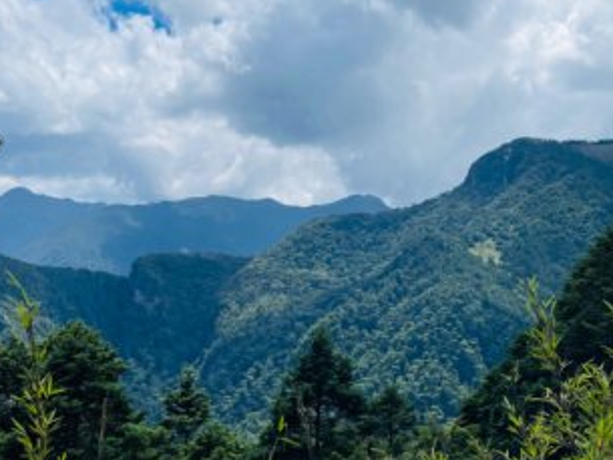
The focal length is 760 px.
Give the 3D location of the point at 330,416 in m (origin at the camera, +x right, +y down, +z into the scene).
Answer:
(1.04, 7.54, 30.83)

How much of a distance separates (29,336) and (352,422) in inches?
1185

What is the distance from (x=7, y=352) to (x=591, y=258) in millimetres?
22340

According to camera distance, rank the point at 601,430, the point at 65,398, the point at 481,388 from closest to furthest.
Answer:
the point at 601,430
the point at 65,398
the point at 481,388

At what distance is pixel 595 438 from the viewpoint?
6.32ft

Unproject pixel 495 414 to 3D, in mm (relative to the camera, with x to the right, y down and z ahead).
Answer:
(7464, 7291, 29422)

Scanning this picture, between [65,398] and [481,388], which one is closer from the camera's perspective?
[65,398]

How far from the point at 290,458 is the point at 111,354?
7.95 metres

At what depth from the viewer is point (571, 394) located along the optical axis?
237cm

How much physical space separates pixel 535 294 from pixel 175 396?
121 ft

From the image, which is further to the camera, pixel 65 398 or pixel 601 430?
pixel 65 398

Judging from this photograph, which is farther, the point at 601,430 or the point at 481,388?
the point at 481,388

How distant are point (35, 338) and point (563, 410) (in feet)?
5.11

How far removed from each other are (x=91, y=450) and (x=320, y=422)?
30.3 ft

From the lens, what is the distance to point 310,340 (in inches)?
1162

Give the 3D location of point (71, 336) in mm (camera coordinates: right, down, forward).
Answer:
(-7713, 3548, 26363)

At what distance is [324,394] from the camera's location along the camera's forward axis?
2958 centimetres

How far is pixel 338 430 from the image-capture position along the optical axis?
30.3 metres

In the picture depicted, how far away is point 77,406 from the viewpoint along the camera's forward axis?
24694 millimetres

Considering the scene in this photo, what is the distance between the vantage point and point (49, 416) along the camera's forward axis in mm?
2233

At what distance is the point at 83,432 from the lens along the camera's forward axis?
2568 cm

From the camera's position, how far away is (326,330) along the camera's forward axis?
28.6 metres

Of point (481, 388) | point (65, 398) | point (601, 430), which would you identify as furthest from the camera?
point (481, 388)
